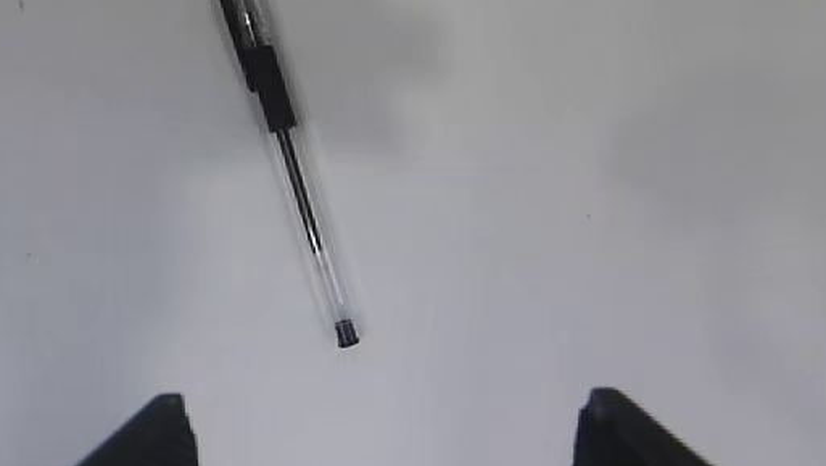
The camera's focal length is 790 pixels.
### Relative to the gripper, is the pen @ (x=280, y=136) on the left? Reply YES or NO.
YES.

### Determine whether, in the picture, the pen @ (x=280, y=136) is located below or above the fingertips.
Above.

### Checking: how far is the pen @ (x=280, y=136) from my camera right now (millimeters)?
285 mm.

